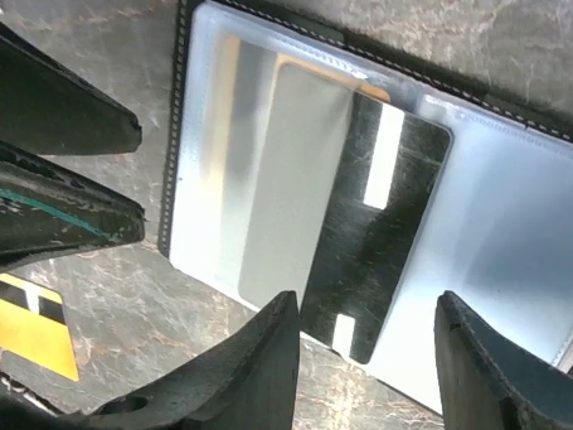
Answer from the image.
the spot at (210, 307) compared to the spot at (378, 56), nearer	the spot at (378, 56)
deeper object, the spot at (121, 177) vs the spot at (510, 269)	the spot at (121, 177)
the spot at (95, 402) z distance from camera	30 centimetres
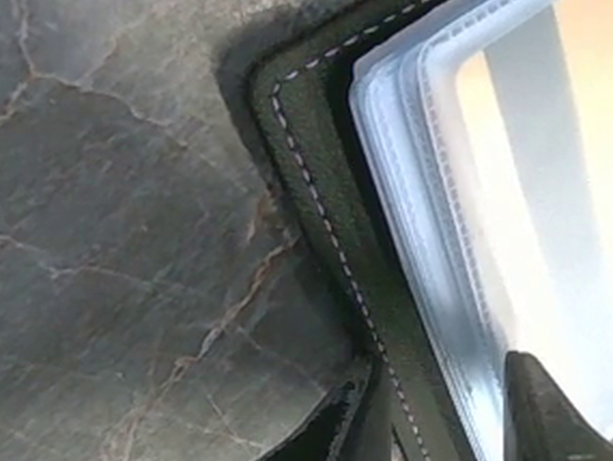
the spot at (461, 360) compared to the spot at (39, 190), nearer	the spot at (39, 190)
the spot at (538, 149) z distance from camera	13 centimetres
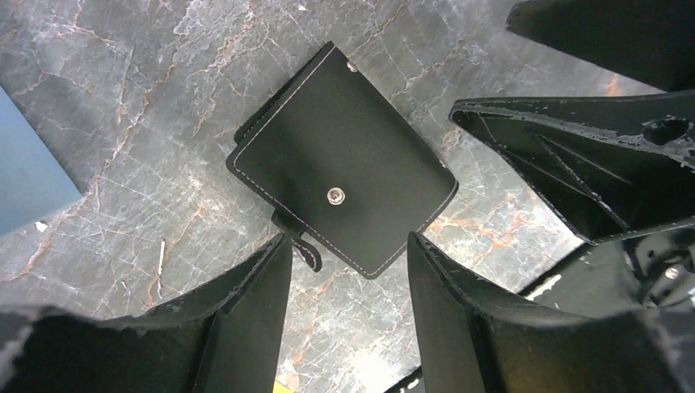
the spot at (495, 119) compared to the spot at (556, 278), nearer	the spot at (495, 119)
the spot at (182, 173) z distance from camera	18 centimetres
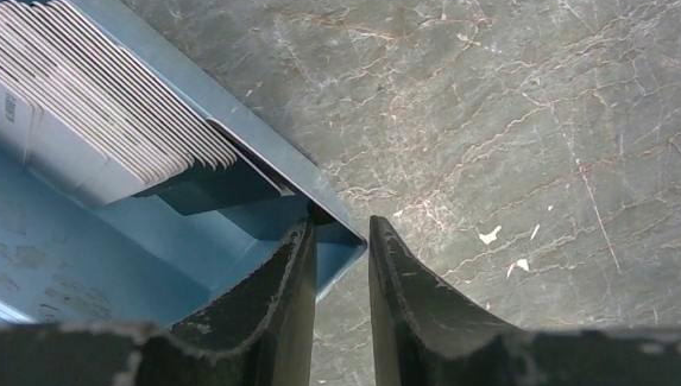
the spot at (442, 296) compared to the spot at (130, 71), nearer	the spot at (442, 296)
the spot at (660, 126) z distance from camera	23 centimetres
